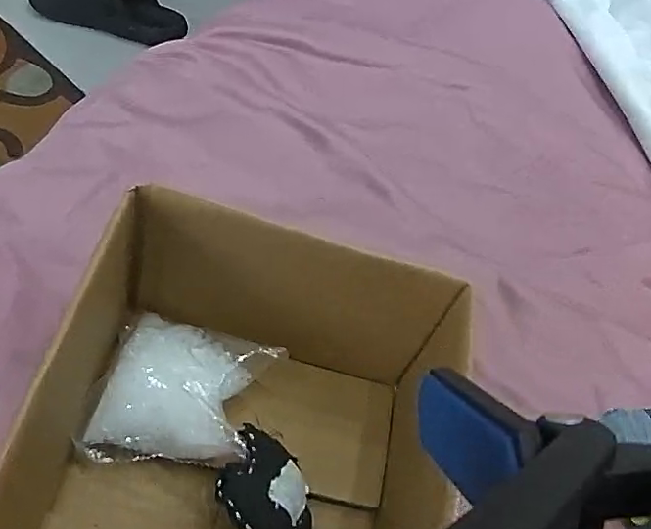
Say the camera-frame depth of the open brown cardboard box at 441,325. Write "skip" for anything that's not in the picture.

About 320 mm.

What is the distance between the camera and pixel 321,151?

About 455 mm.

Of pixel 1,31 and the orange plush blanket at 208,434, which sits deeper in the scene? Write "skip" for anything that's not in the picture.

skip

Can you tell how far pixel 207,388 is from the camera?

About 306 mm.

